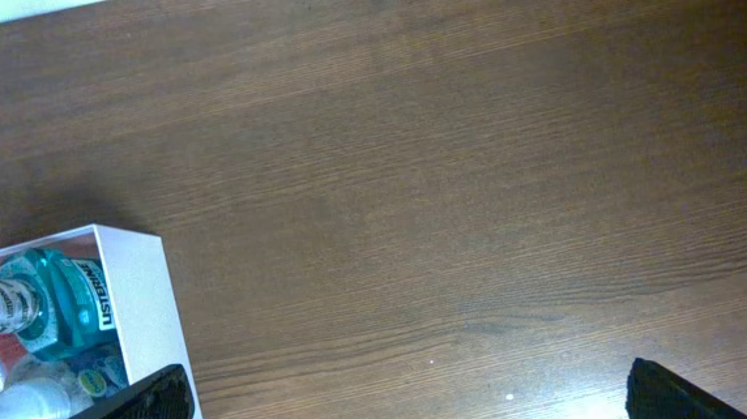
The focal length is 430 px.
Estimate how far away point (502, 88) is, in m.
0.430
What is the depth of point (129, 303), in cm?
33.0
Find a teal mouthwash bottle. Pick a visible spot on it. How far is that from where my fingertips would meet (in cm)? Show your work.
Where the fingertips would meet: at (393, 388), depth ≈ 9.5 cm
Teal mouthwash bottle: at (46, 302), depth ≈ 27.8 cm
Ahead = object depth − fingertip depth = 27.8 − 9.5 = 18.3 cm
Right of the fingertips ≈ -23.0 cm
Down from the fingertips ≈ 1.1 cm
Total distance = √(ahead² + right² + down²) = √(18.3² + (-23.0)² + 1.1²) = 29.4 cm
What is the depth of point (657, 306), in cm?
40.4
